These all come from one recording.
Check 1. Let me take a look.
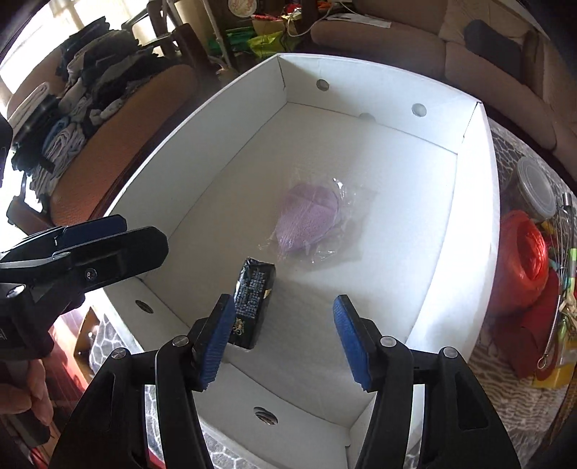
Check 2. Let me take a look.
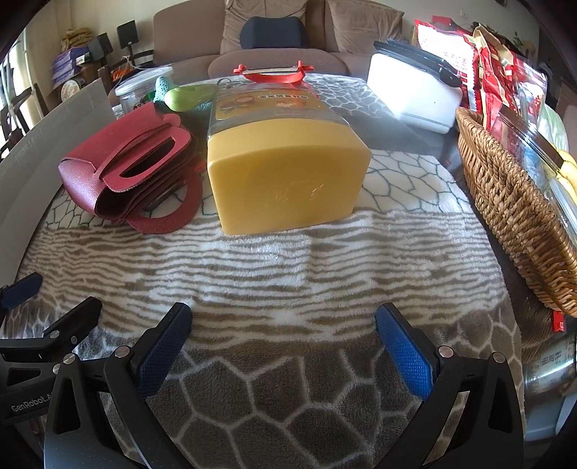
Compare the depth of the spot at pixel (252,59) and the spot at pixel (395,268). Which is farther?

the spot at pixel (252,59)

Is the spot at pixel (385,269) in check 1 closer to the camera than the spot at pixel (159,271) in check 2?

no

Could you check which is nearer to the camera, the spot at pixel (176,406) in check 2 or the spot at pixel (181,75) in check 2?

the spot at pixel (176,406) in check 2

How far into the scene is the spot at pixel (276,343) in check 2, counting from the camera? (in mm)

100 millimetres

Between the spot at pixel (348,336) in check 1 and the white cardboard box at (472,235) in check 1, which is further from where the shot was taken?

the white cardboard box at (472,235) in check 1

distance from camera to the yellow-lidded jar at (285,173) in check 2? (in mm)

107 millimetres

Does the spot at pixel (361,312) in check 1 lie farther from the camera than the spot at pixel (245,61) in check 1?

no

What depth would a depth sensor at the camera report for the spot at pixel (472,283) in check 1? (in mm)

97 millimetres

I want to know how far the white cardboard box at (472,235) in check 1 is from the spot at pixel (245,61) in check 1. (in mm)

1472 millimetres

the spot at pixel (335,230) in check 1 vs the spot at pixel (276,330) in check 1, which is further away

the spot at pixel (335,230) in check 1

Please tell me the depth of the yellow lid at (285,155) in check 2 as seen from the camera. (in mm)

99 millimetres

